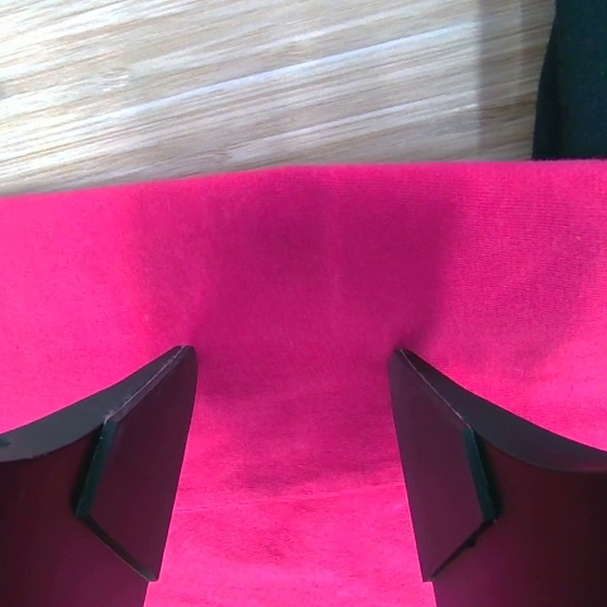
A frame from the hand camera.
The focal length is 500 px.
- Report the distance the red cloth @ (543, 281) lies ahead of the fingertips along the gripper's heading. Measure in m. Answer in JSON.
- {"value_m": 0.005}
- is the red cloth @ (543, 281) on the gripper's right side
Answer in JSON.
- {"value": true}
